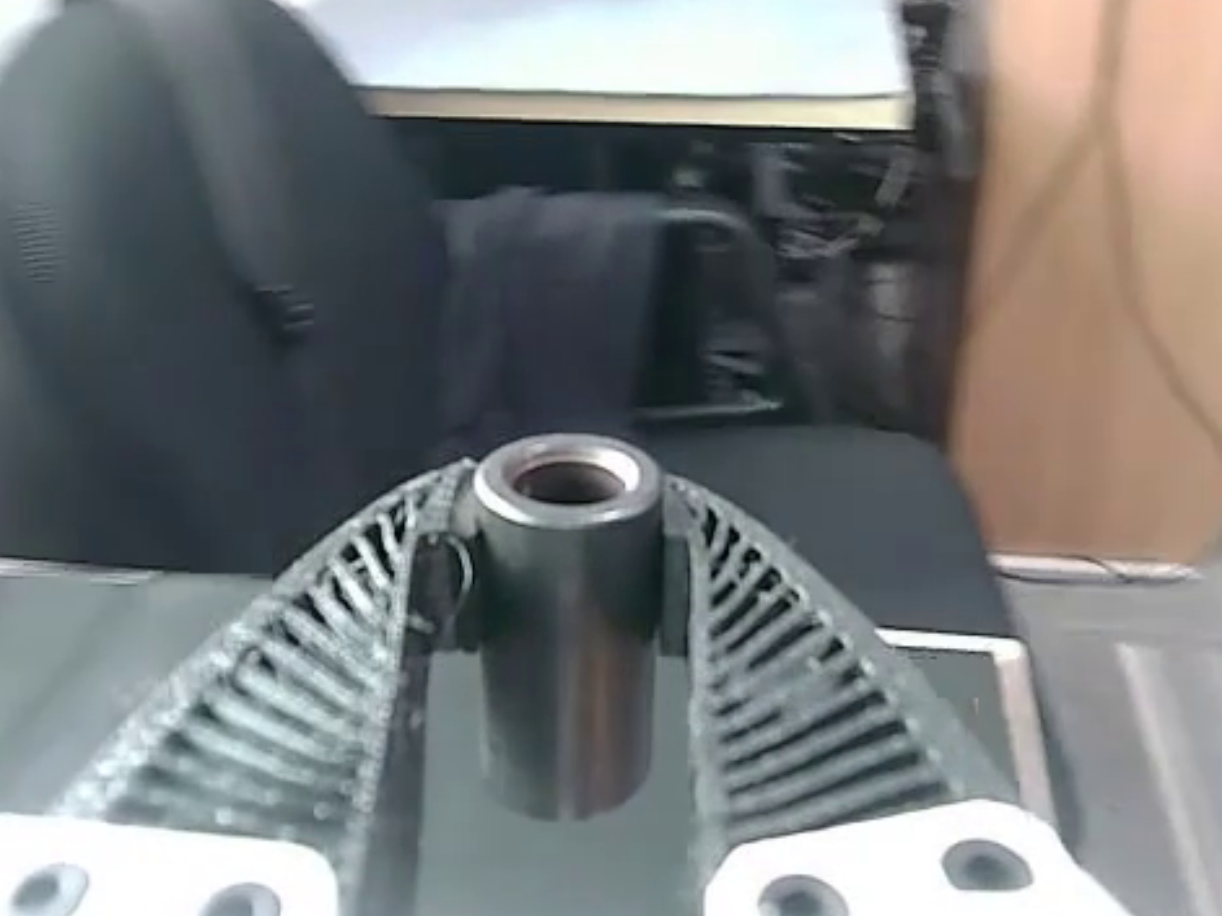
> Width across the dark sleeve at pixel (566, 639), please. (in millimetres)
Roughly 19 millimetres.
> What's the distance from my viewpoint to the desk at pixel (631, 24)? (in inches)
It's about 33.4 inches away.
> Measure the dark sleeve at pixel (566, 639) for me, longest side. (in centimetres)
I'd put the dark sleeve at pixel (566, 639) at 4.2 centimetres.
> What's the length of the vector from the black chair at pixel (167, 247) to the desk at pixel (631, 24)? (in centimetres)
41.6 centimetres
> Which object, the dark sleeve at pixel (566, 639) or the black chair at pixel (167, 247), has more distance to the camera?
My answer is the black chair.
